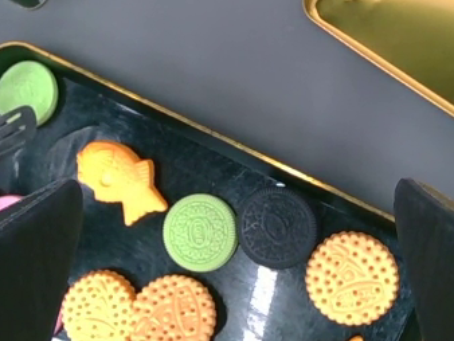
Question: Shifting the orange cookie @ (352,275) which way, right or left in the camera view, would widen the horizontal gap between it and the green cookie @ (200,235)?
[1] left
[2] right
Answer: 2

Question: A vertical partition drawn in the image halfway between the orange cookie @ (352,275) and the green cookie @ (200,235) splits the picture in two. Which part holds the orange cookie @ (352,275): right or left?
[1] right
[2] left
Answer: 1

